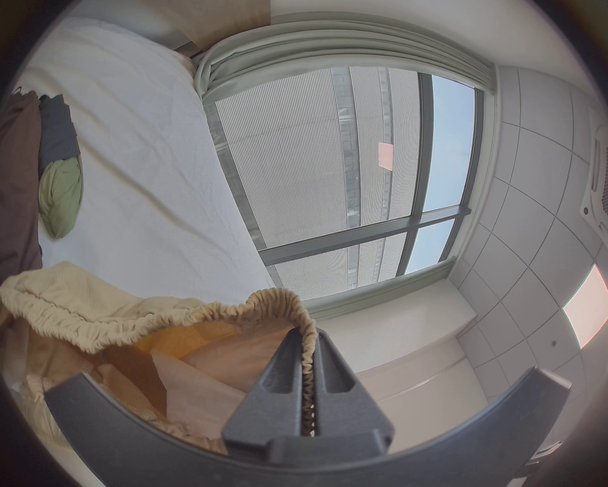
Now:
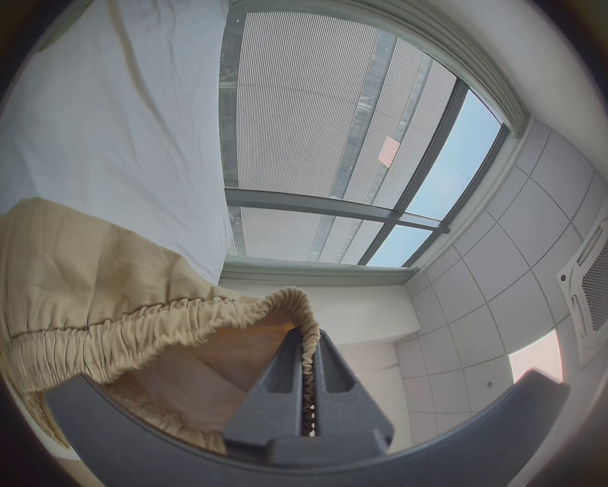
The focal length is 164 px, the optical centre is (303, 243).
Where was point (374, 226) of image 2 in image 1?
[399, 237]
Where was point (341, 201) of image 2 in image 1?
[359, 227]
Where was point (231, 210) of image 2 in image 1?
[267, 269]
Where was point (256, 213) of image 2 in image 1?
[289, 265]
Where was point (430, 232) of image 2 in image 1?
[453, 220]
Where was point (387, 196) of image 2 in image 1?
[401, 202]
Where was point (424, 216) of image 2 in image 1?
[442, 208]
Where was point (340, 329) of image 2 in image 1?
[398, 342]
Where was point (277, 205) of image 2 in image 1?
[307, 253]
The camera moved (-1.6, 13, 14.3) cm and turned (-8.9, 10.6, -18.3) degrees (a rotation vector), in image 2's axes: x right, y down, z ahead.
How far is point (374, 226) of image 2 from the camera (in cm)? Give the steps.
Same point in image 1: (399, 237)
Lens distortion: too large to triangulate
Estimated depth ≈ 166.3 cm
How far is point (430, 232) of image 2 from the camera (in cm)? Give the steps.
Same point in image 1: (453, 220)
Lens distortion: too large to triangulate
Estimated depth ≈ 186.2 cm
